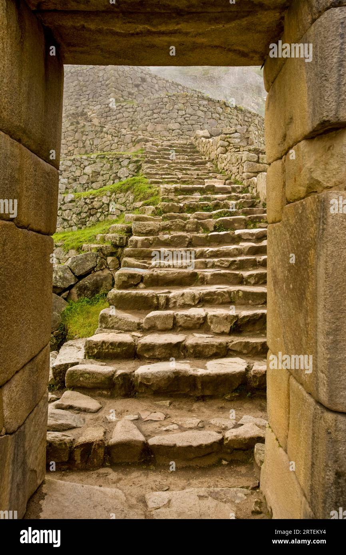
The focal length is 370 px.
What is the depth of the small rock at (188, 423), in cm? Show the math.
Endpoints: (172, 422), (200, 423)
True size ≈ 23.8 cm
Size in pixels = √((200 − 172)² + (423 − 422)²) = 28 px
Depth = focal length × true size / size in pixels = 370 × 23.8 / 28 = 314.5 cm
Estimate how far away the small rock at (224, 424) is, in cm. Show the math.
Endpoints: (209, 421), (235, 424)
True size ≈ 22.2 cm
Size in pixels = √((235 − 209)² + (424 − 421)²) = 26 px
Depth = focal length × true size / size in pixels = 370 × 22.2 / 26 = 315.9 cm
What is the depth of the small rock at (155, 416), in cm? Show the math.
Endpoints: (144, 417), (165, 417)
True size ≈ 17.9 cm
Size in pixels = 165 − 144 = 21 px
Depth = focal length × true size / size in pixels = 370 × 17.9 / 21 = 315.4 cm
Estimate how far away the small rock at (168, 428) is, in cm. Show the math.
Endpoints: (161, 430), (178, 426)
True size ≈ 14.0 cm
Size in pixels = √((178 − 161)² + (430 − 426)²) = 17 px
Depth = focal length × true size / size in pixels = 370 × 14.0 / 17 = 304.7 cm
